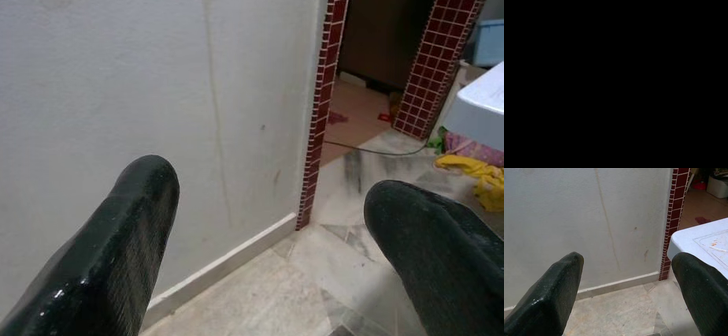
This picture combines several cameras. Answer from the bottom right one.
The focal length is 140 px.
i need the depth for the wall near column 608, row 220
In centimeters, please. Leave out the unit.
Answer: 64.9
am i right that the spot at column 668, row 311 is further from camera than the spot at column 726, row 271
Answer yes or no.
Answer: Yes.
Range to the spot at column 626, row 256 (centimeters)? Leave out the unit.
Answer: 81.5
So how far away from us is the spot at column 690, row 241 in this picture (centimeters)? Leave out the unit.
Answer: 22.9
